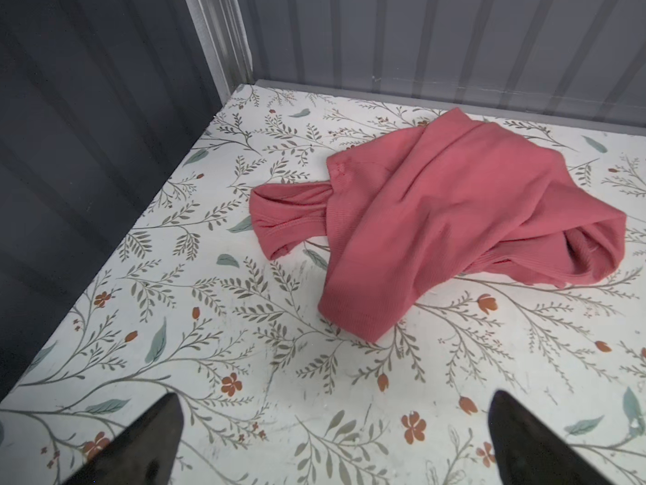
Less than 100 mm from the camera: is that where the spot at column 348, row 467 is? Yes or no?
no
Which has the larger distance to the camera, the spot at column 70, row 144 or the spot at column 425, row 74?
spot at column 425, row 74
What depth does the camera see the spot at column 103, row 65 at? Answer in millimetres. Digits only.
293
